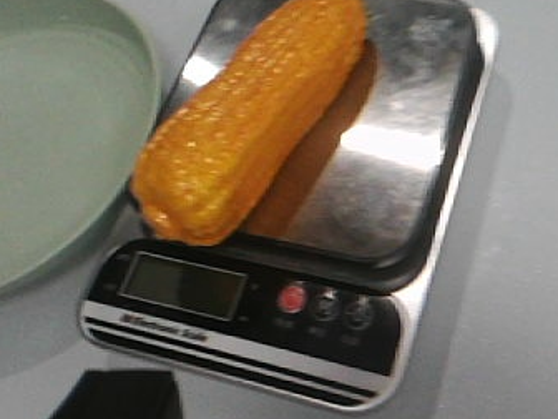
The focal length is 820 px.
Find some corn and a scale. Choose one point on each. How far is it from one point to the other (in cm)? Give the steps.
Corn: pixel (211, 158), depth ≈ 31.2 cm
Scale: pixel (304, 308), depth ≈ 32.9 cm
Difference across the image ≈ 6.9 cm
Depth difference = 32.9 − 31.2 = 1.7 cm
Total distance = √(difference across the image² + depth difference²) = √(6.9² + 1.7²) = 7.1 cm
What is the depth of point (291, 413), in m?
0.332
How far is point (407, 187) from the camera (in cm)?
33.1
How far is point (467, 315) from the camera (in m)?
0.336
